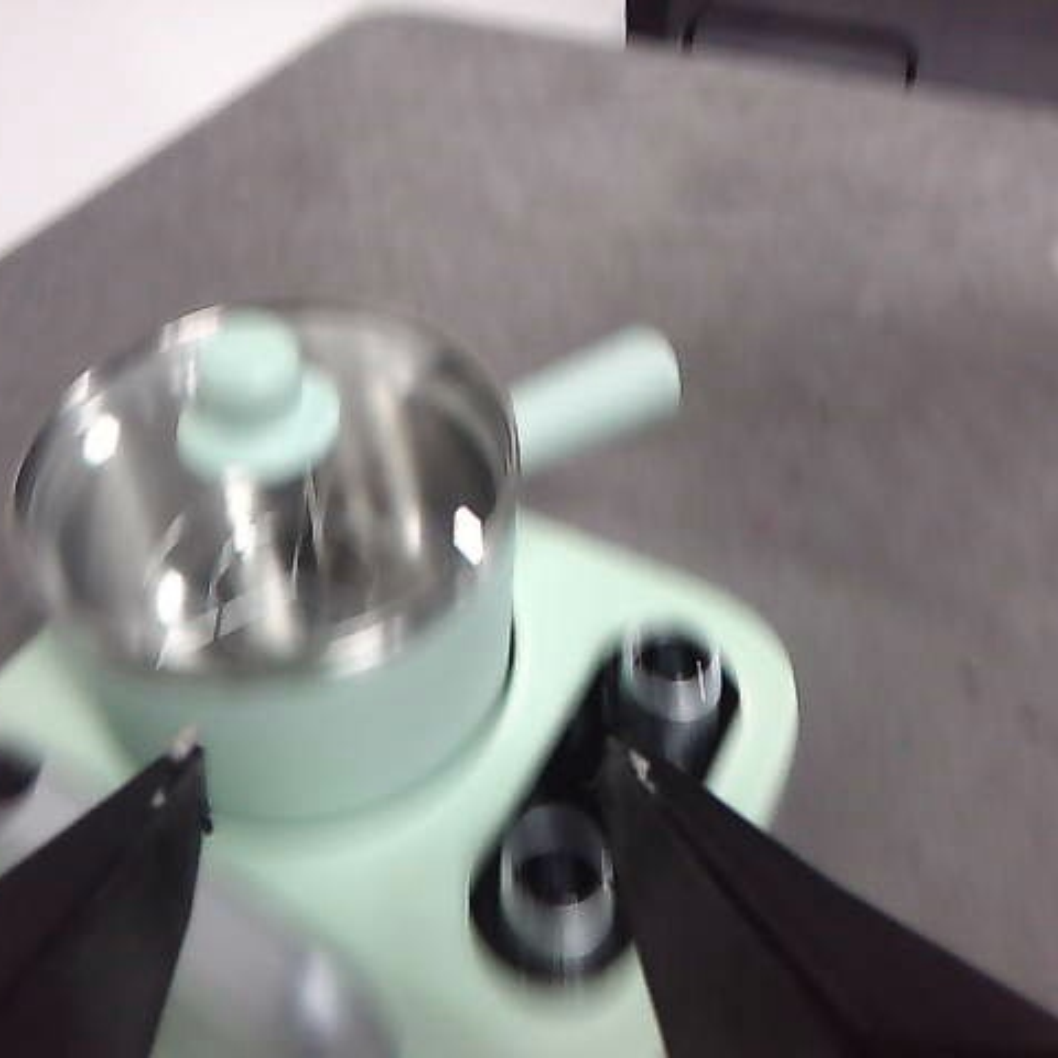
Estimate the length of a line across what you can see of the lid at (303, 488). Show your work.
Real size ≈ 15.8 cm
Edge pixels: (16, 488), (512, 488)
Apparent size = 512 − 16 = 496 px
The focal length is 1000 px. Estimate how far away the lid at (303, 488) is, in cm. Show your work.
Depth = focal length × real size / apparent size = 1000 × 15.8 / 496 = 31.9 cm
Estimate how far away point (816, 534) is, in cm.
47.0
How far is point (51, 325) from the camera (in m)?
0.635
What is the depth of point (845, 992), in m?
0.070
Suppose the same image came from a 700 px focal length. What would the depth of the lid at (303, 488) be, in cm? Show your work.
Depth = focal length × real size / apparent size = 700 × 15.8 / 496 = 22.3 cm
